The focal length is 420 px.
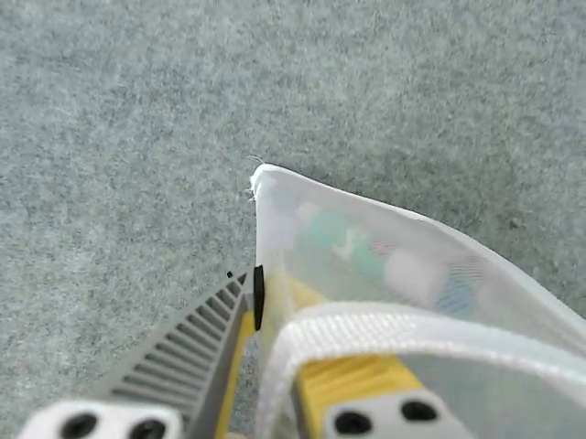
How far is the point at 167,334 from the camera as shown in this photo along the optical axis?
0.097 meters

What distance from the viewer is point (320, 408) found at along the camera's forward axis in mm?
79

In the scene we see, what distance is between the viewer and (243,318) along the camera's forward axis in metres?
0.115

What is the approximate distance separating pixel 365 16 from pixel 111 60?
171mm

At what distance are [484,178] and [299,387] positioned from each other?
0.263m

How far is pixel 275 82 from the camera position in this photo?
277mm

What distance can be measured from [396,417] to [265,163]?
216mm

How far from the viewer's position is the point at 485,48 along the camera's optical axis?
0.994 ft

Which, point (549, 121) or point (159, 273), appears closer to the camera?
point (159, 273)

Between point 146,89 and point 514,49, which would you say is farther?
point 514,49

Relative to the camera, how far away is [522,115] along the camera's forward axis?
1.006 feet

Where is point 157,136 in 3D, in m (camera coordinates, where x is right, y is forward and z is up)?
(-0.079, 0.264, 0.050)

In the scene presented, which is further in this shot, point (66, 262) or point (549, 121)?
point (549, 121)

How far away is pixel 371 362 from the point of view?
0.300 ft

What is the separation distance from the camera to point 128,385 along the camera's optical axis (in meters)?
0.081

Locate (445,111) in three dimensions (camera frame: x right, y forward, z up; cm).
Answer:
(11.5, 29.7, 7.4)

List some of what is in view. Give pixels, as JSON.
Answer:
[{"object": "mesh pouch", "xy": [403, 265]}]

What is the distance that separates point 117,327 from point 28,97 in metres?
0.150
